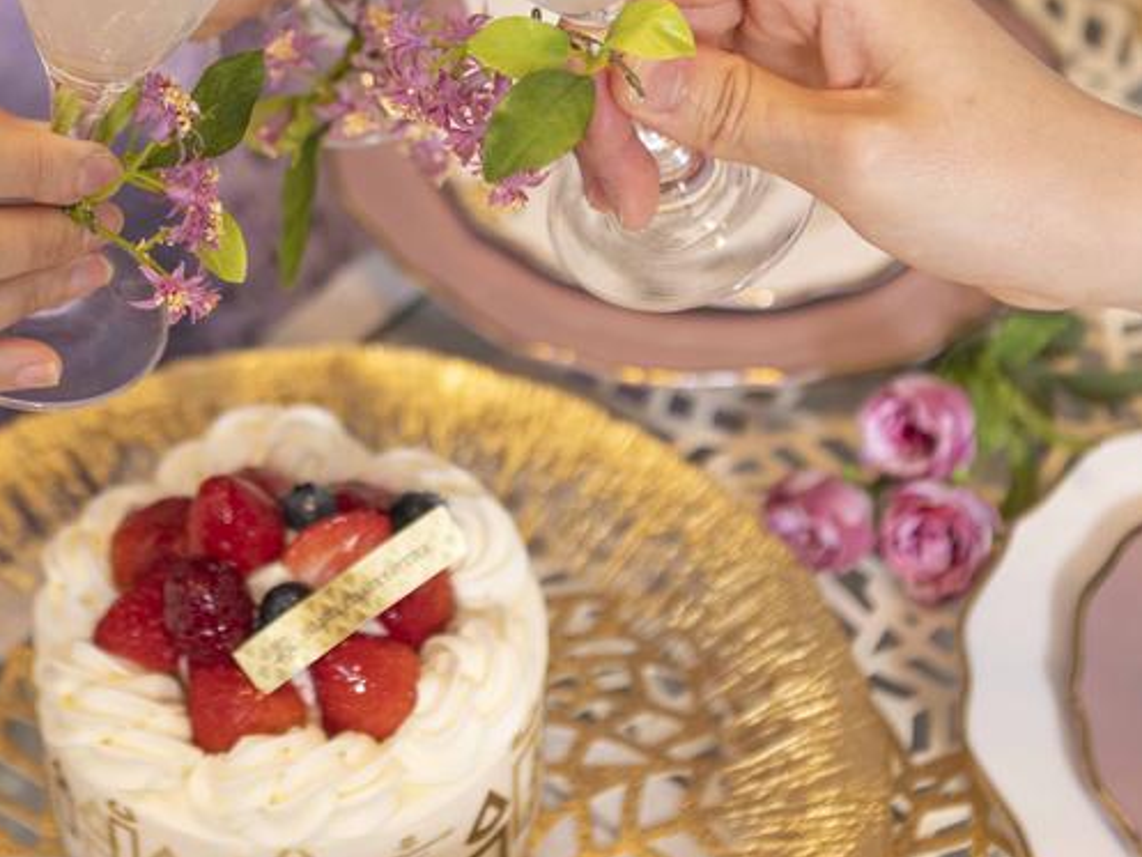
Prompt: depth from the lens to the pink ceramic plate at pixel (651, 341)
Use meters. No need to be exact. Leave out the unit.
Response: 0.94

